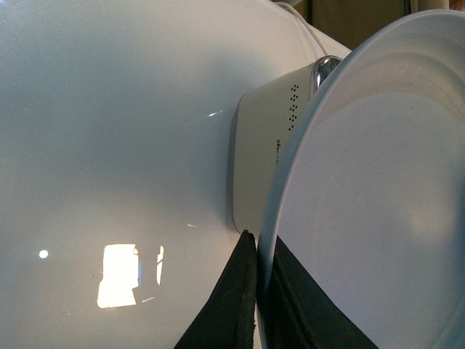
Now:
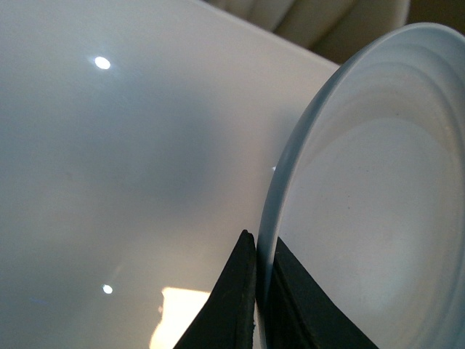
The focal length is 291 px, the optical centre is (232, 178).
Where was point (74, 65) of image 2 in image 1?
out of view
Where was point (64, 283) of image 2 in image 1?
out of view
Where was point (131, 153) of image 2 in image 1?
[21, 91]
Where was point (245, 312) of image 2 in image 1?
on the gripper
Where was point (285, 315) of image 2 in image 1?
on the gripper
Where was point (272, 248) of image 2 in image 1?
on the gripper
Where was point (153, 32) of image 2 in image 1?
out of view
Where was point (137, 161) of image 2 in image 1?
[31, 101]
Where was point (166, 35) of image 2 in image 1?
out of view
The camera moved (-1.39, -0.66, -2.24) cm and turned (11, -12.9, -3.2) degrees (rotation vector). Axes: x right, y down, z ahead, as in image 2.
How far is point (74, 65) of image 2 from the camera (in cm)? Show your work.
Match in image 1: out of view, so can't triangulate
Estimated depth ≈ 40.2 cm
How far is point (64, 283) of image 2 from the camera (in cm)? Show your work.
Match in image 1: out of view, so can't triangulate
Estimated depth ≈ 33.9 cm
